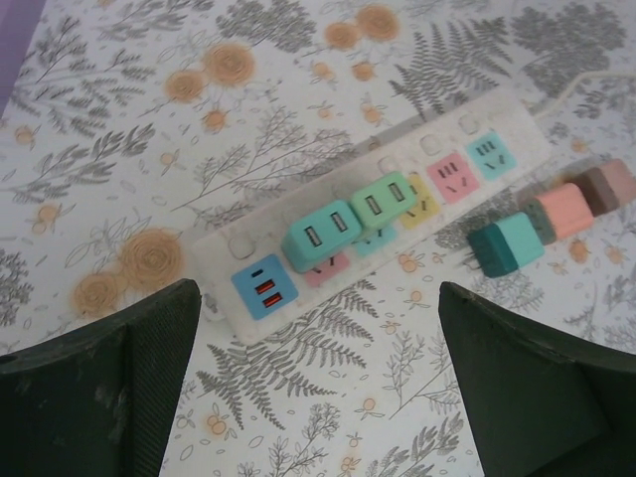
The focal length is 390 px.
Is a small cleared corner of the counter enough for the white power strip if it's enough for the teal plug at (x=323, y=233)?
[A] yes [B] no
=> B
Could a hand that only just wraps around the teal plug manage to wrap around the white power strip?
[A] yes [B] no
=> B
